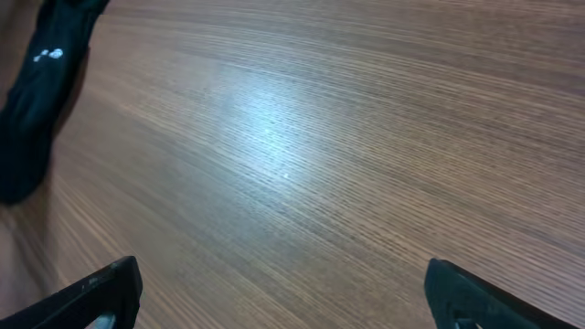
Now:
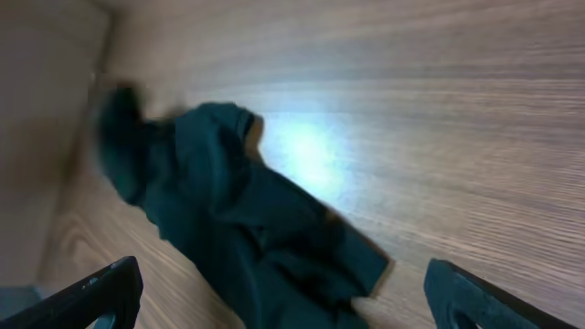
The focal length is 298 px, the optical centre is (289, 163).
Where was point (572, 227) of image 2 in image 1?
out of view
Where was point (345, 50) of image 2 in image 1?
[408, 18]
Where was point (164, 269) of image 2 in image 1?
[94, 243]
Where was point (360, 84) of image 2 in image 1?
[421, 67]
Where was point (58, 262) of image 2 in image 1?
out of view
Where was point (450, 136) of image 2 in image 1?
[538, 164]
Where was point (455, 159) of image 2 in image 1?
[541, 195]
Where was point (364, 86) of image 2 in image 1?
[426, 71]
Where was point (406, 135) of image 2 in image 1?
[475, 148]
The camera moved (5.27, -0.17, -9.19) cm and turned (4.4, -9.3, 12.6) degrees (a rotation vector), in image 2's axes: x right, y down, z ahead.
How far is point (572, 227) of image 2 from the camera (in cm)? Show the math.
Match in image 1: out of view, so can't triangulate
Estimated depth ≈ 20.4 cm
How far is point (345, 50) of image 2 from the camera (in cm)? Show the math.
Match in image 1: (408, 18)
Lens distortion: small
With the camera's turn undone = (408, 18) rotated by (-4.4, 9.3, -12.6) degrees = (428, 8)
Disparity in x = 428 − 345 = 83 px
Pixels from centre = 428 − 289 = 139 px
Depth = (focal length × move right − pixels from centre × move ahead) ÷ disparity = (298 × 5.27 − 139 × (-9.19)) ÷ 83 = (1570.46 − (-1277.41)) ÷ 83 = 2847.87 ÷ 83 = 34.3 cm
